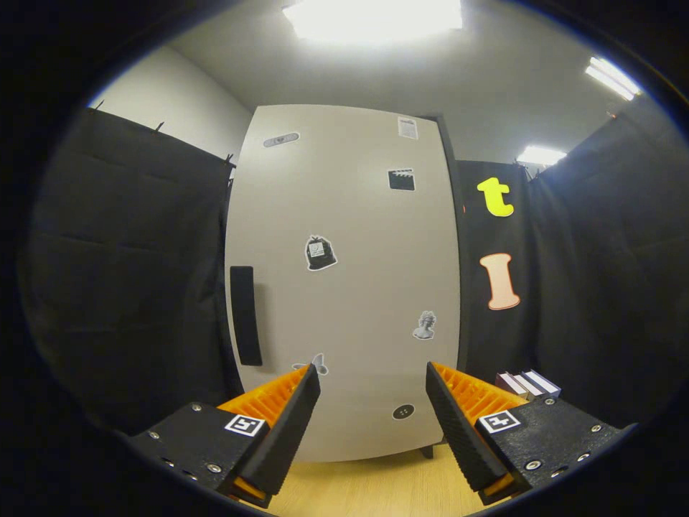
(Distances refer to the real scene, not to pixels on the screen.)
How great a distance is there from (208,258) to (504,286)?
1.461 m

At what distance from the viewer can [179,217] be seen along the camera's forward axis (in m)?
0.930

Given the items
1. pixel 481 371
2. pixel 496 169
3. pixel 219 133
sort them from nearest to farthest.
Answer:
pixel 481 371 < pixel 496 169 < pixel 219 133

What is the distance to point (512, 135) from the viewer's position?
70.29 inches

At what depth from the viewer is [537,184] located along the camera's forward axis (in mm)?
937

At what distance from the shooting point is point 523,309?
857 mm

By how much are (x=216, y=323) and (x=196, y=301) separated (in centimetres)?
15.0

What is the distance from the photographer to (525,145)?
5.662 ft

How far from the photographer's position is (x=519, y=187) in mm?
1038

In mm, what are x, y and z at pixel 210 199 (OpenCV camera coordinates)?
(-760, -382, 1130)

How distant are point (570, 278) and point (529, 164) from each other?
0.919m

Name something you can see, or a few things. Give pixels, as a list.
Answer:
- tall pale cabinet (348, 280)
- dark vertical handle (245, 317)

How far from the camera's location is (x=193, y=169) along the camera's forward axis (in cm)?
101.3

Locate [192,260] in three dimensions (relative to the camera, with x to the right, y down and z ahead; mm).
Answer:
(-738, 1, 966)

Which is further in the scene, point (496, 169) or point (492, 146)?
point (492, 146)

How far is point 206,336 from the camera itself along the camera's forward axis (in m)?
0.896

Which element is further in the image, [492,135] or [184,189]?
[492,135]

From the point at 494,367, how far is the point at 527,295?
433mm
